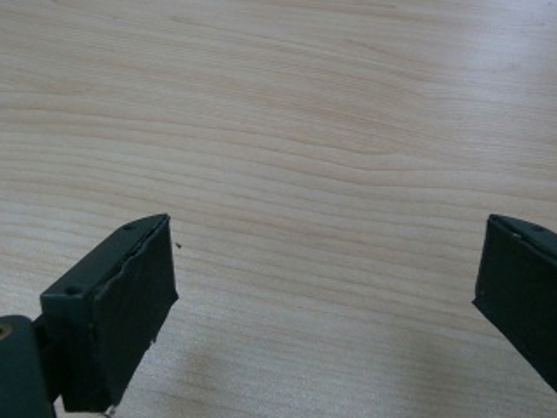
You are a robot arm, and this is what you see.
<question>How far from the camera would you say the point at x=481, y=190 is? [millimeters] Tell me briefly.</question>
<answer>Somewhere near 149 millimeters.</answer>
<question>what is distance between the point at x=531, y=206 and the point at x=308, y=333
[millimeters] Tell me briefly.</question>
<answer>About 102 millimeters apart.</answer>
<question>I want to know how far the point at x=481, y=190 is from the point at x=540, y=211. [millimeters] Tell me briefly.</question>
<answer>Just about 23 millimeters.</answer>
